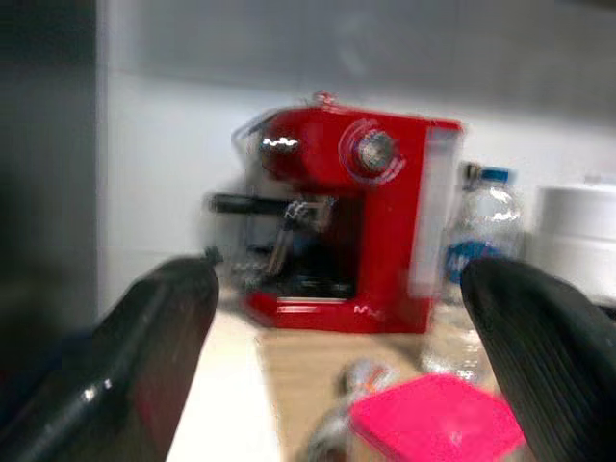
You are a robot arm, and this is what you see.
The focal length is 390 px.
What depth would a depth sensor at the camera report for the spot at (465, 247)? 365 mm
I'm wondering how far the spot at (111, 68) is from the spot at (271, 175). 311 mm
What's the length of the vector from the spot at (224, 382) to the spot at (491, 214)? 290 mm
